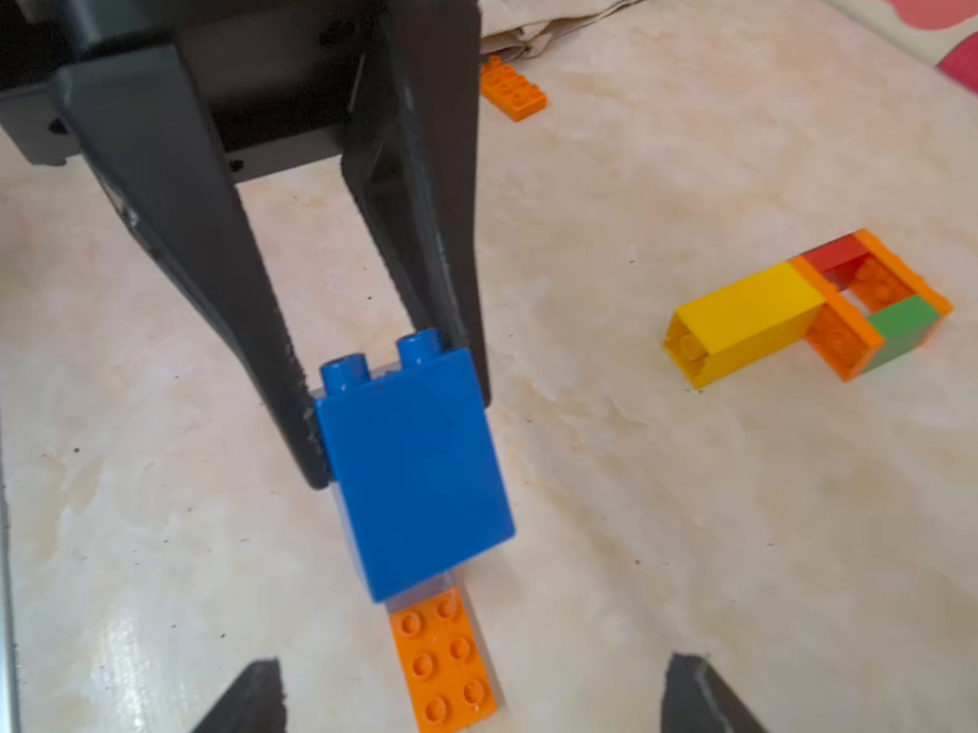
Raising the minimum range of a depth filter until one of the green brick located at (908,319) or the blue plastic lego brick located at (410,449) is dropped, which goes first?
the blue plastic lego brick
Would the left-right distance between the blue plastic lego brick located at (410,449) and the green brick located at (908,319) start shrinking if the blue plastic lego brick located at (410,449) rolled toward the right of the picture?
yes
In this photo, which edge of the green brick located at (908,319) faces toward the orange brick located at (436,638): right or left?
left
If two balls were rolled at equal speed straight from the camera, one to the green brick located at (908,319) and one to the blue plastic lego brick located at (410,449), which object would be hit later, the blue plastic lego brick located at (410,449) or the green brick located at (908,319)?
the green brick
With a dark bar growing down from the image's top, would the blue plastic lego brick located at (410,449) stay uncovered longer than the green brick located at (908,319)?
yes
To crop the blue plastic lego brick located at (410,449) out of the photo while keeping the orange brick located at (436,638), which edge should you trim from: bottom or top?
top
